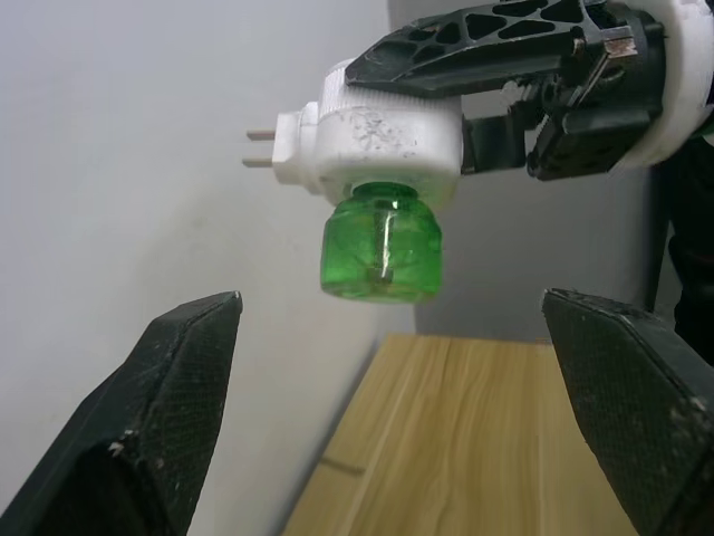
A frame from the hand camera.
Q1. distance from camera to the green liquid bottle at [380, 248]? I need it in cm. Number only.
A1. 12.6

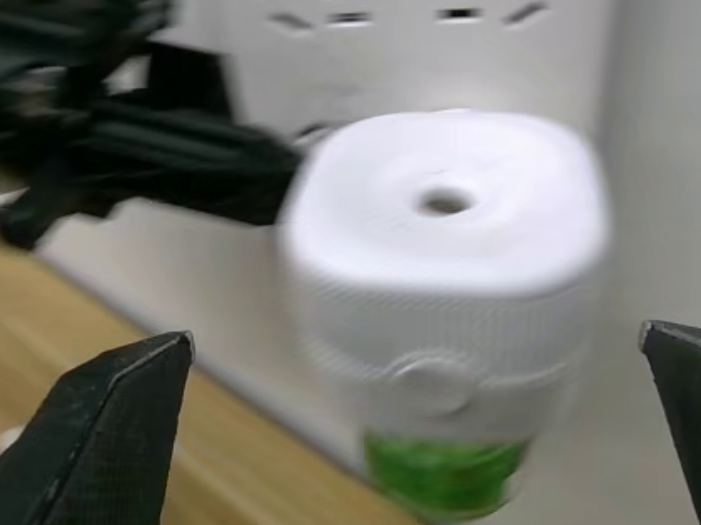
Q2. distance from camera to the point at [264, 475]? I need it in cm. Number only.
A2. 37.6

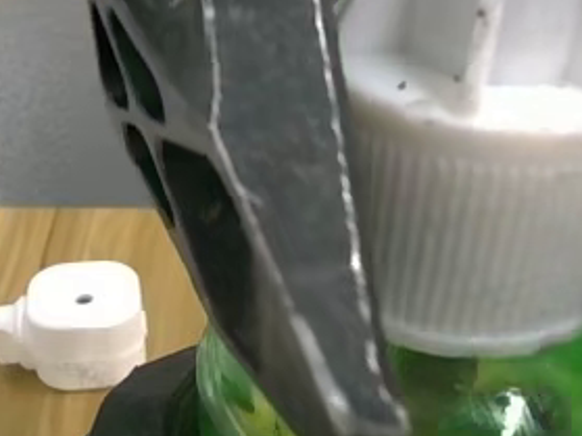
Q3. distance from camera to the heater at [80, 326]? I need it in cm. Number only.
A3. 38.9

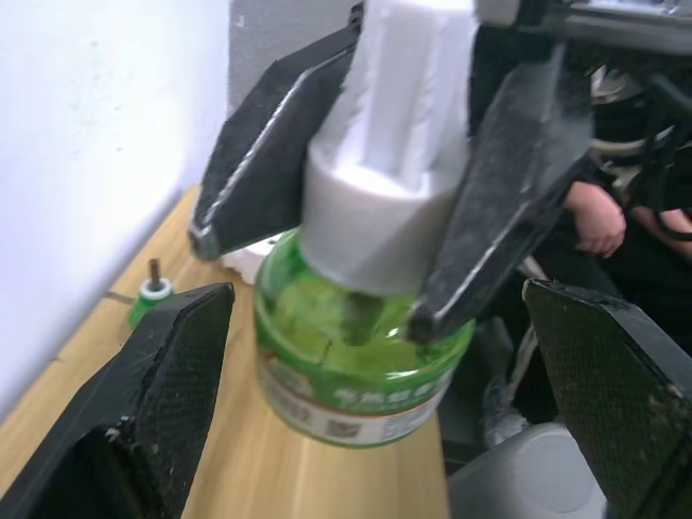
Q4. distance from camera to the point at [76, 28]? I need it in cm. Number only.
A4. 30.8

